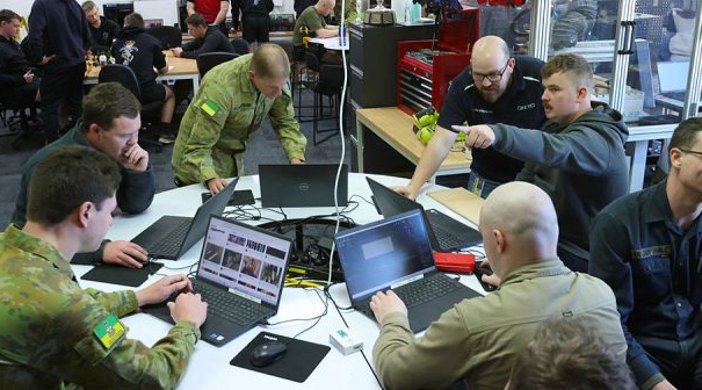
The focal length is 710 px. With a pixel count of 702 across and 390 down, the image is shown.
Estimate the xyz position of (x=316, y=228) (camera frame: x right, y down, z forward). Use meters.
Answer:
(-0.14, 0.13, 2.83)

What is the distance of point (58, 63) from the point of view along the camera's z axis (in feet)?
20.1

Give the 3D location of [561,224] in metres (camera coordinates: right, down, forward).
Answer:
(0.85, 0.12, 2.90)

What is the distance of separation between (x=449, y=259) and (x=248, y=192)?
3.66 feet

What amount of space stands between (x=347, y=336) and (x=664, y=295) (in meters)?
1.03

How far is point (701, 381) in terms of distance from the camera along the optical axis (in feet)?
7.27

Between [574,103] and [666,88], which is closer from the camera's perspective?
[574,103]

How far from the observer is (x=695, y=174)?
2.13 meters

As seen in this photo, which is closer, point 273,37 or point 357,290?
point 357,290

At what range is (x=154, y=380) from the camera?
1722 millimetres

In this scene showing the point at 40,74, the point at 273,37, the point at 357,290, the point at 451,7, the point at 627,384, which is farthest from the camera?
the point at 273,37

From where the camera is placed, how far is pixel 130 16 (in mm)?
6948

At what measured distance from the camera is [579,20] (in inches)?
171

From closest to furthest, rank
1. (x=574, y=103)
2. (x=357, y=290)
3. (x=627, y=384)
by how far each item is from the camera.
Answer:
1. (x=627, y=384)
2. (x=357, y=290)
3. (x=574, y=103)

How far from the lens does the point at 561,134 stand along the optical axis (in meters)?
2.69

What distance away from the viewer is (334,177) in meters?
2.89

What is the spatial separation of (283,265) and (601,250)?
98 centimetres

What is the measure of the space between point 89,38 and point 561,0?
13.9 feet

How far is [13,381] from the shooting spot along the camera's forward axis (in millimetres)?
1601

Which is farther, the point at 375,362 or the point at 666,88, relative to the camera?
the point at 666,88

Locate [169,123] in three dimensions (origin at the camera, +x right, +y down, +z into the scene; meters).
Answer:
(-1.78, -0.70, 6.98)

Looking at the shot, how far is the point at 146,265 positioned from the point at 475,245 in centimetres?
119

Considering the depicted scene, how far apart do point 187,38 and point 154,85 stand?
2814mm
